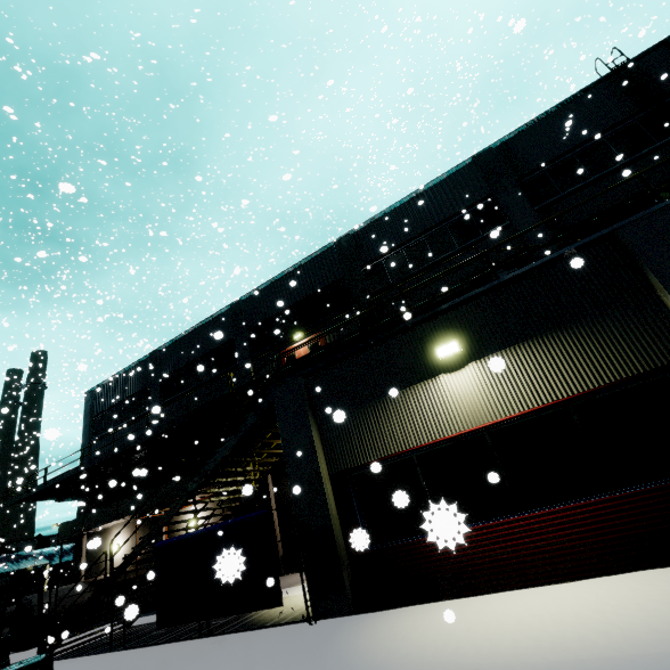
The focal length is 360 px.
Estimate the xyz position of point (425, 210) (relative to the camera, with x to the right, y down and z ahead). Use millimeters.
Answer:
(4517, -6272, 18152)

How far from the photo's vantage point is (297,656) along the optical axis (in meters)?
5.40

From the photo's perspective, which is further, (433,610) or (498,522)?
(498,522)

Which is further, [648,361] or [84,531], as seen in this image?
[84,531]

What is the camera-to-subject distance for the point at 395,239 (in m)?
18.6

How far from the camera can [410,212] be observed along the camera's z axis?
18565 mm

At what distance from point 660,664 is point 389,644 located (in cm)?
309

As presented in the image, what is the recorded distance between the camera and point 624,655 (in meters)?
3.14

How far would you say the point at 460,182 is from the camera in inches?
692

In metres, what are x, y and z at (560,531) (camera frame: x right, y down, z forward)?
(3.64, 3.17, 6.05)

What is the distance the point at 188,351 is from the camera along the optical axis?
24437 mm

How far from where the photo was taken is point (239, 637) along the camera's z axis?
7.40 m

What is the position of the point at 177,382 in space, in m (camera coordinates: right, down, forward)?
(-10.59, 3.13, 24.37)

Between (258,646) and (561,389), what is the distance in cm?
692

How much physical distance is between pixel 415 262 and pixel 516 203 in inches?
194

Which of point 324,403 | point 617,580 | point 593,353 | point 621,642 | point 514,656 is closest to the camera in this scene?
point 621,642

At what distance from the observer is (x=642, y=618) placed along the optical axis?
380cm

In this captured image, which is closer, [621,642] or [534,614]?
[621,642]

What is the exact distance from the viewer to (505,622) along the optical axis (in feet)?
15.1

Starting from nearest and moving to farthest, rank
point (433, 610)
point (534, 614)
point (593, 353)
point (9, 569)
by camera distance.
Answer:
point (534, 614) → point (433, 610) → point (593, 353) → point (9, 569)

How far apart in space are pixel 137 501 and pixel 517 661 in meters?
22.7

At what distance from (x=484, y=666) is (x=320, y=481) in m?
4.79

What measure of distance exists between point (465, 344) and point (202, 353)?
64.7 ft
